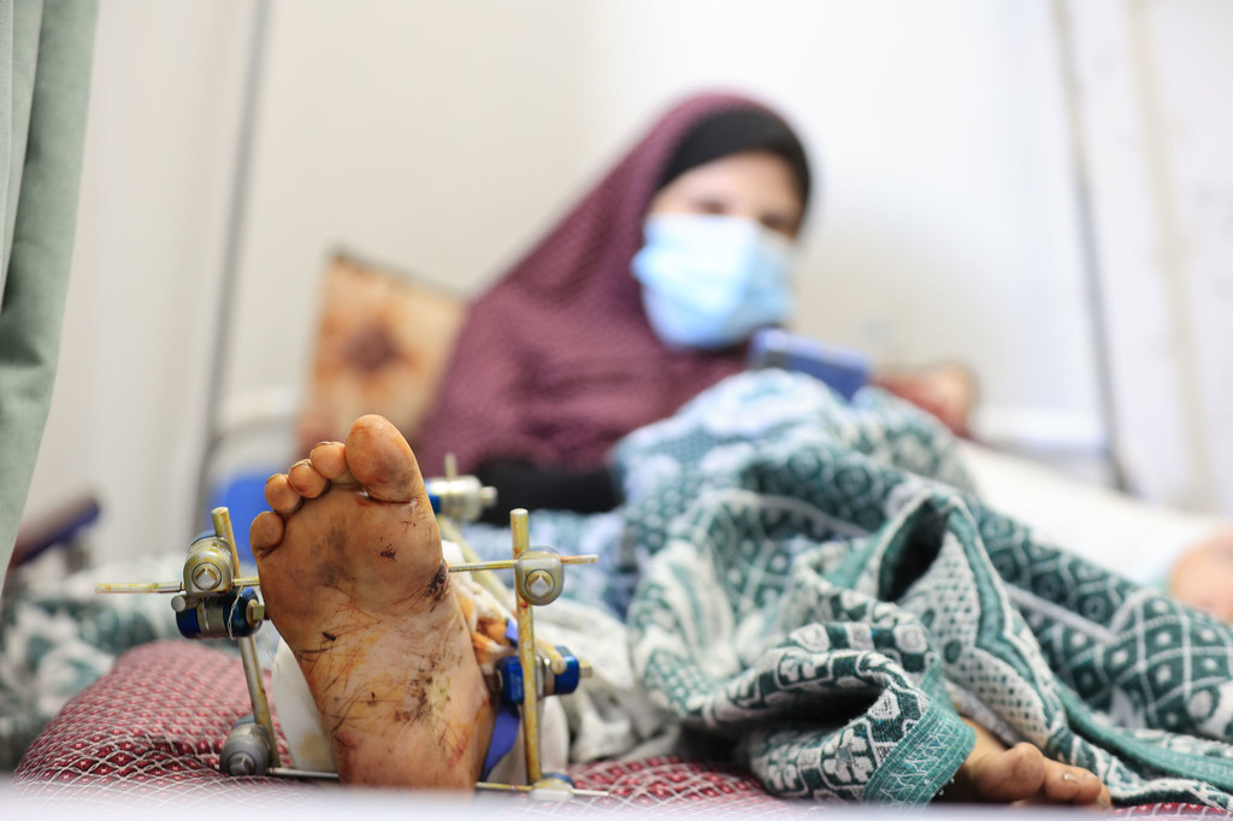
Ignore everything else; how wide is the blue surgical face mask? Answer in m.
0.17
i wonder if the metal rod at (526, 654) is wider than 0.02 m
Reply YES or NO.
NO
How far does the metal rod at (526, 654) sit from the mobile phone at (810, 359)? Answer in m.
0.63
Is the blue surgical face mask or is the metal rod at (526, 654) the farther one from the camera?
blue surgical face mask
